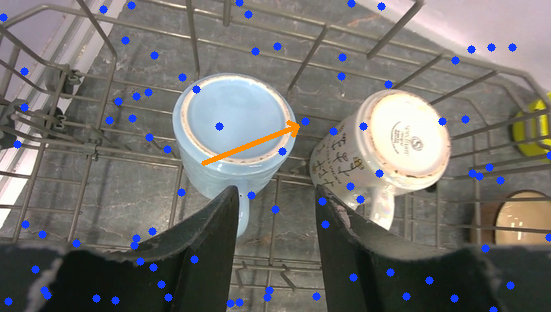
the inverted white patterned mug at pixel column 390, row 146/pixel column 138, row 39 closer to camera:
The inverted white patterned mug at pixel column 390, row 146
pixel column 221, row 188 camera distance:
23.8 cm
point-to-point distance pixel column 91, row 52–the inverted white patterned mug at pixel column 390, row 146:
34.8 cm
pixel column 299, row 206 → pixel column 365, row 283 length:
29.3 cm
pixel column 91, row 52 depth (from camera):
32.9 cm
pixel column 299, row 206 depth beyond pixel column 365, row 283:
29.1 cm
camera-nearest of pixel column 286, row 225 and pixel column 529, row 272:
Pixel column 529, row 272
